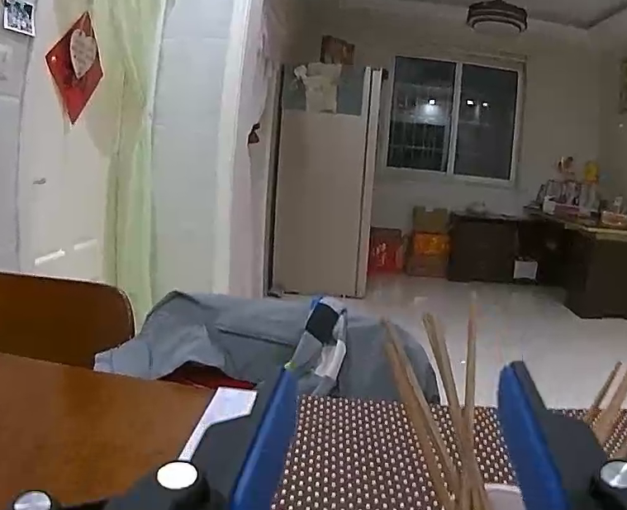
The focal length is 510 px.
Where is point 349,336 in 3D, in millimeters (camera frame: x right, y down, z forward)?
(53, 125, 770)

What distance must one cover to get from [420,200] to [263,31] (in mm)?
2592

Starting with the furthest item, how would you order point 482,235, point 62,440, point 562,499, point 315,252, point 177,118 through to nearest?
point 482,235 → point 315,252 → point 177,118 → point 62,440 → point 562,499

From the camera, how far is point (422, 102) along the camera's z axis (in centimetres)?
463.1

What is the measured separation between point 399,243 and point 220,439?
4737 mm

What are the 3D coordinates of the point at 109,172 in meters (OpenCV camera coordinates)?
(-0.893, -0.348, 2.067)

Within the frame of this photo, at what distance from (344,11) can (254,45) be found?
8.213 ft

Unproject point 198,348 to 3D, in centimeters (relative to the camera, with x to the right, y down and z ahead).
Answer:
(-17.7, 14.0, 75.5)

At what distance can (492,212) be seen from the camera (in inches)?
185.14

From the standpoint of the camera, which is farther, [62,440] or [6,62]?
[6,62]

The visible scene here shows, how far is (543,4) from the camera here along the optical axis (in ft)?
12.188

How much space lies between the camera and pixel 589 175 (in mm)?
4391

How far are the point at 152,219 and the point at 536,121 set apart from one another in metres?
3.815

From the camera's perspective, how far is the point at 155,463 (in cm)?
48.9

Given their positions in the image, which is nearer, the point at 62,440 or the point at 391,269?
the point at 62,440

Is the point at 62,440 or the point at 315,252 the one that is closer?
the point at 62,440

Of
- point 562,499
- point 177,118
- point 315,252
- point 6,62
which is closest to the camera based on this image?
point 562,499

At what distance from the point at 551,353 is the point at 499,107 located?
2724 mm

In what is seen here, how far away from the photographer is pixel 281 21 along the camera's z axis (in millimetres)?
3318

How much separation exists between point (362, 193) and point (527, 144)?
6.513 feet

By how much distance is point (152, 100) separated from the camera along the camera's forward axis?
7.127 feet

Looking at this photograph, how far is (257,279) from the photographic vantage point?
338.2cm

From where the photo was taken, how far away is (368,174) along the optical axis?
144.88 inches
